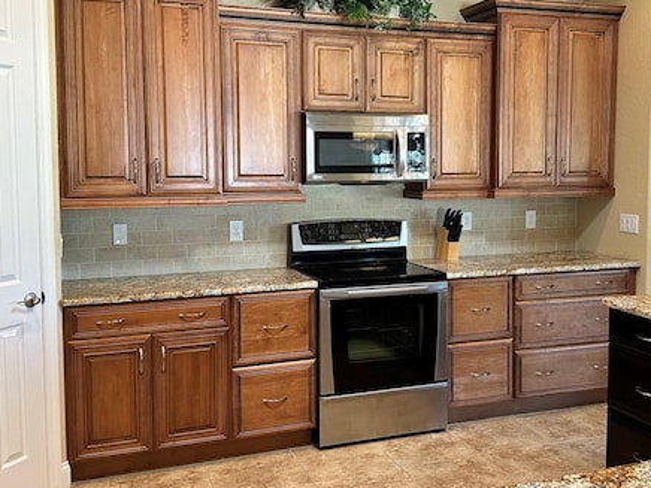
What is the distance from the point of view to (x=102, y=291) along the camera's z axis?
144 inches

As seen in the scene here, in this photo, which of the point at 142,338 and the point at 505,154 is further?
the point at 505,154

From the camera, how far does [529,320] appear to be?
168 inches

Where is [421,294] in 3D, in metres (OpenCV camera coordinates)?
(0.52, 0.27, 4.03)

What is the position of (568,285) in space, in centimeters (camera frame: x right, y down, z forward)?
(142, 25, 433)

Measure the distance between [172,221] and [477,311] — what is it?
176 cm

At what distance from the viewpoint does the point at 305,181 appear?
404 cm

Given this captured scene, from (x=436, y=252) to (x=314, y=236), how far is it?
86 cm

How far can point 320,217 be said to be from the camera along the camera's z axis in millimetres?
4433

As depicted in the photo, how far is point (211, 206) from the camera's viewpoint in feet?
13.4

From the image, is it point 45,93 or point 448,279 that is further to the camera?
point 448,279

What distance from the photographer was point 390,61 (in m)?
4.15

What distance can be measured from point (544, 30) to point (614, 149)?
876mm

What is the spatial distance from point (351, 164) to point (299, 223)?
1.62 ft

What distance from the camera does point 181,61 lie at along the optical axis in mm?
3718

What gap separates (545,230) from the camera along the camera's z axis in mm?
4967

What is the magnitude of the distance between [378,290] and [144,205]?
1.25 m

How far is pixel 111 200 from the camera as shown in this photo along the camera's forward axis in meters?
3.68

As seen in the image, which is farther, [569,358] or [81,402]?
[569,358]

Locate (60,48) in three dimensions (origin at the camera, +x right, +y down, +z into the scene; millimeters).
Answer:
(-1221, -907, 3533)

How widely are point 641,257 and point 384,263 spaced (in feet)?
5.10
